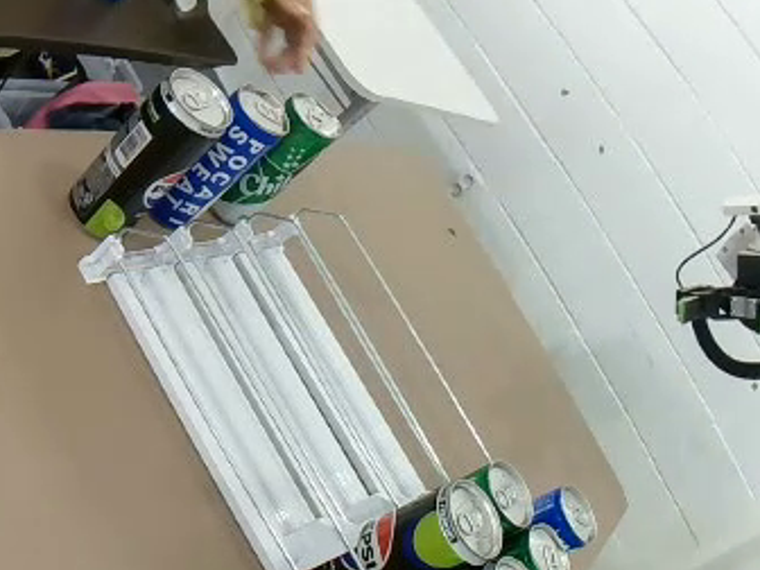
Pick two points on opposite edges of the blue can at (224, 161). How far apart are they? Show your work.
True span ≈ 12.7 cm
Endpoints: (176, 227), (272, 96)
Span in the image = sqrt((272 - 176)^2 + (227 - 96)^2) = 162 px
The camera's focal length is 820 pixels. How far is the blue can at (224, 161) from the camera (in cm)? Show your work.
Depth = focal length * true span / span in the image = 820 * 12.7 / 162 = 64.3 cm
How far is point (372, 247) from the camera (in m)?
0.898
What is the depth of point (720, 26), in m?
1.655
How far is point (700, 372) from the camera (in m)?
1.850
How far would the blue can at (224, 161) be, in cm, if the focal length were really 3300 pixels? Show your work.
Depth = focal length * true span / span in the image = 3300 * 12.7 / 162 = 258.7 cm
